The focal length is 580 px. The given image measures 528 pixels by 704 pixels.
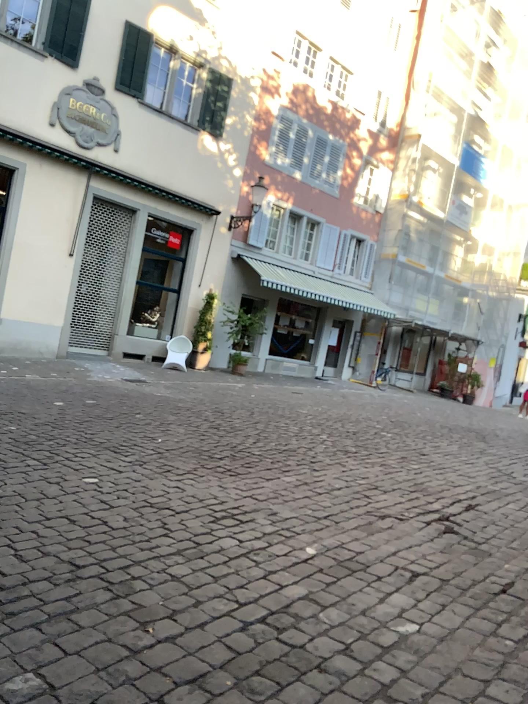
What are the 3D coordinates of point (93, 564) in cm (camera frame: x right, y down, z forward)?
(-85, 110, 290)

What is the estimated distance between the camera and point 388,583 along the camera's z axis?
302 cm

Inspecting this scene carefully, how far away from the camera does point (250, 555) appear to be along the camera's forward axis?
127 inches

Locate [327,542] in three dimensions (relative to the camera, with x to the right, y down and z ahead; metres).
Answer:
(0.40, 1.22, 3.56)

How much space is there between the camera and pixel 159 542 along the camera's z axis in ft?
10.8

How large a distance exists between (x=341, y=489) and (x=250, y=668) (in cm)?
282

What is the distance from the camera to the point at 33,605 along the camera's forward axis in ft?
7.95

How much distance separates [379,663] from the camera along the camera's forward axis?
2.26m

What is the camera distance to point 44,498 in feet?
12.6

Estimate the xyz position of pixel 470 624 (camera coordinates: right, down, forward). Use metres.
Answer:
(0.95, 1.28, 2.64)

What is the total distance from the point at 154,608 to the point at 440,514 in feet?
8.83

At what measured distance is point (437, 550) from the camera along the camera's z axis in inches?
143

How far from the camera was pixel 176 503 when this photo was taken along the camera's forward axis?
13.3ft

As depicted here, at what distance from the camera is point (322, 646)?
2334 mm
